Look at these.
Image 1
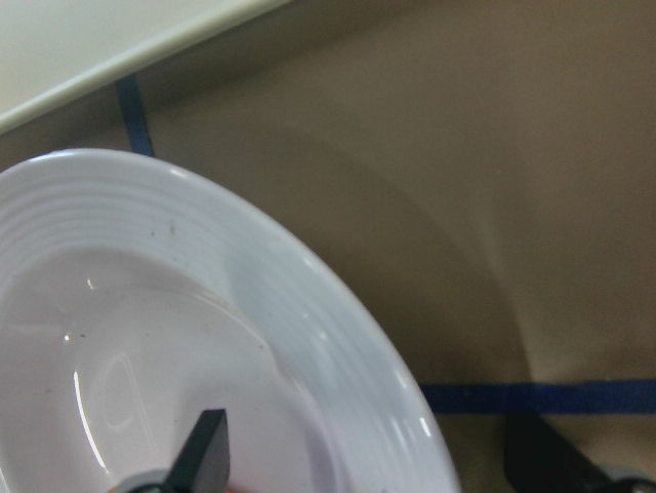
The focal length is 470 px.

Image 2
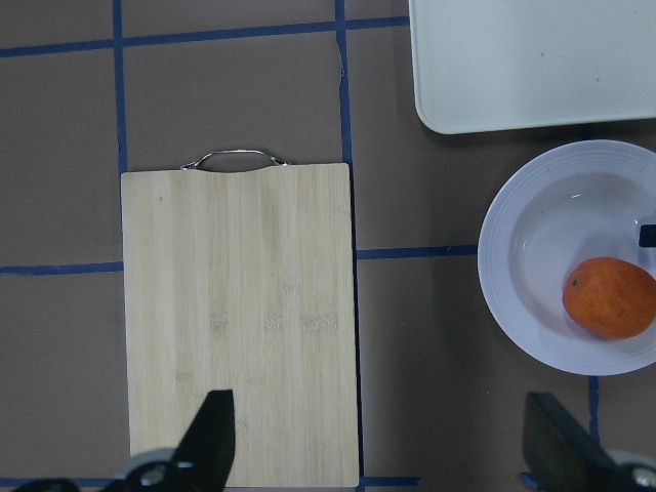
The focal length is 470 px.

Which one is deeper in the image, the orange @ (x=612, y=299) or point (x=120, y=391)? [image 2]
point (x=120, y=391)

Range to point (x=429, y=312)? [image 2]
49.5 cm

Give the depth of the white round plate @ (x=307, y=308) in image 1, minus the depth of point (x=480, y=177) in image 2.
-37.3 cm

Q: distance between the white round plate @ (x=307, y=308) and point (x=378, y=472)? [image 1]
4.4 cm

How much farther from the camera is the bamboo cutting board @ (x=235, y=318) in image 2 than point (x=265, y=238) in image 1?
38.7 cm

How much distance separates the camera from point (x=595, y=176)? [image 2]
46.2 cm

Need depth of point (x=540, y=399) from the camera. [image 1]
13.2 cm

